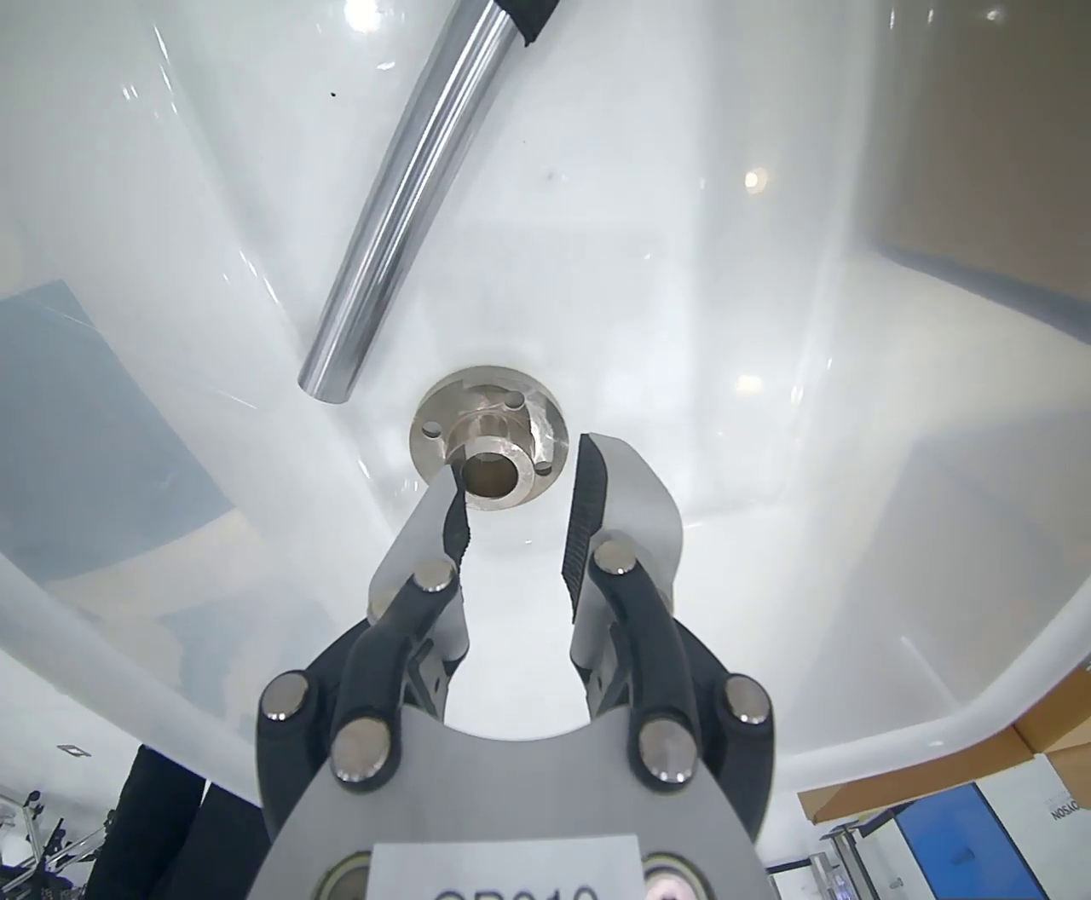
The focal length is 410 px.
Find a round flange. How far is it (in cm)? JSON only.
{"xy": [494, 423], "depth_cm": 13.0}
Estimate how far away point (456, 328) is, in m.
0.13
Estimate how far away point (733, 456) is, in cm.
17.4
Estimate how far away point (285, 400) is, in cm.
14.5
